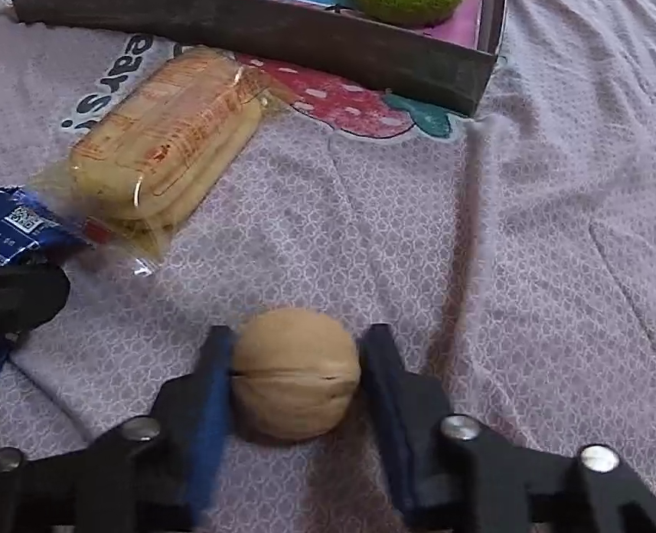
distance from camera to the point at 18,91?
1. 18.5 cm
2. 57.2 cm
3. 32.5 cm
1
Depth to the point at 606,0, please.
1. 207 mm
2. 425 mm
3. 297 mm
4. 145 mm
3
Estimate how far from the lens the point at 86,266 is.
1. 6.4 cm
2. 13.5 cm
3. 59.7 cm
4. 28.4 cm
2
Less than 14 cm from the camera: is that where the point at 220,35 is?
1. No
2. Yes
1
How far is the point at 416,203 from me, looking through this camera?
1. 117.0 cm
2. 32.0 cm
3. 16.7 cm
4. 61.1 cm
3
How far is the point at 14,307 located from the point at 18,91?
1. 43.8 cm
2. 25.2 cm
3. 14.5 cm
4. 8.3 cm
3
